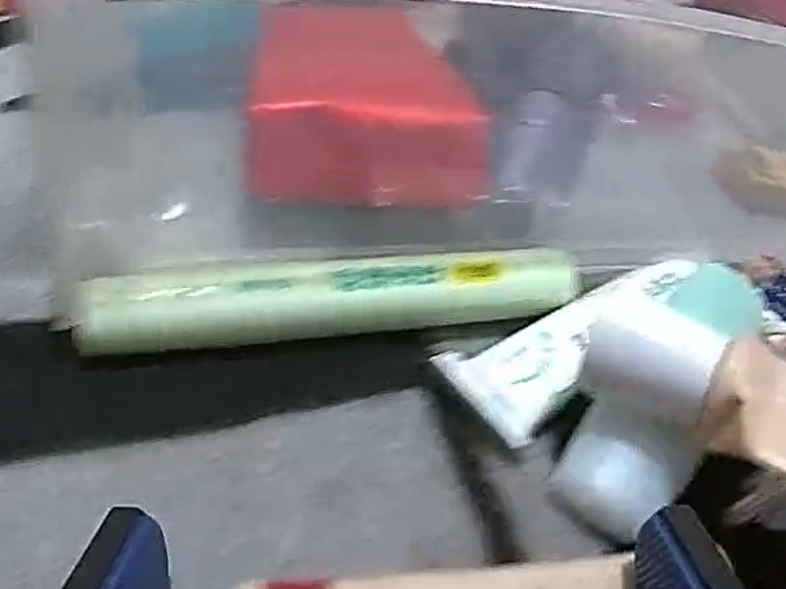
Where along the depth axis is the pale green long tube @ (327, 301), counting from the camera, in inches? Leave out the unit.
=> 6.3
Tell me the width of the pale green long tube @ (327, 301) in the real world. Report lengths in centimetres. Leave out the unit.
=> 1.6
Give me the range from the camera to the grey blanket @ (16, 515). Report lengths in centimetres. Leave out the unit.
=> 12.5
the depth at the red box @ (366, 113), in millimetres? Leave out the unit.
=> 145
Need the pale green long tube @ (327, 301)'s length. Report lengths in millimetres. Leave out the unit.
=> 109
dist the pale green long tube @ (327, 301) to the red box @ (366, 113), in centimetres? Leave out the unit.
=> 3.9
